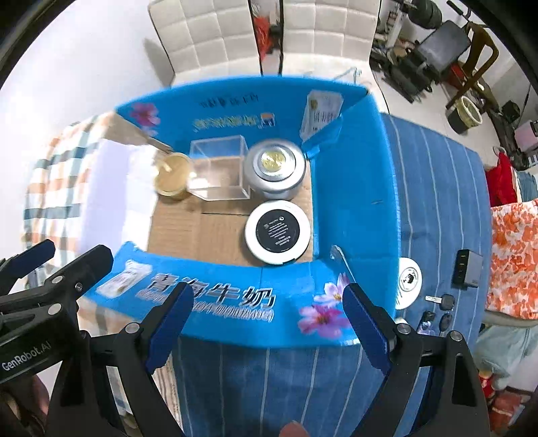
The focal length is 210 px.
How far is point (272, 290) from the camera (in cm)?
21.3
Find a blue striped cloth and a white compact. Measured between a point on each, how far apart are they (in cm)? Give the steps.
Blue striped cloth: at (232, 390), depth ≈ 24.7 cm
White compact: at (277, 228), depth ≈ 23.7 cm
Offset across the image ≈ 26.1 cm
Depth offset = 24.7 − 23.7 = 1.0 cm
Straight-line distance = √(offset across the image² + depth offset²) = √(26.1² + 1.0²) = 26.1 cm
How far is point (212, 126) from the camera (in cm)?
24.2
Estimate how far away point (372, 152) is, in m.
0.169
